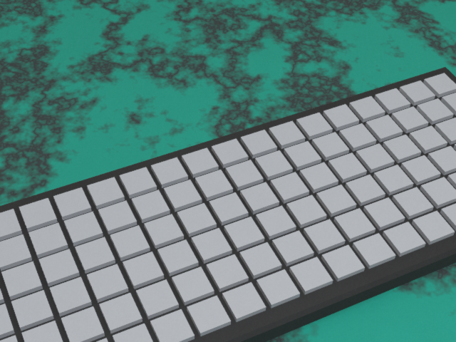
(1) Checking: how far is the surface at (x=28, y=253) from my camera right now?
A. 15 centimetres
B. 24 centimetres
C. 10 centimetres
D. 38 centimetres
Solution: D.
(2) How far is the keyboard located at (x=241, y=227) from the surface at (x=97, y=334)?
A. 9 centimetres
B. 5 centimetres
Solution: A.
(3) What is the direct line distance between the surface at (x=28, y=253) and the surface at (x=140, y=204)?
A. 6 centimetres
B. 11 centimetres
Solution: A.
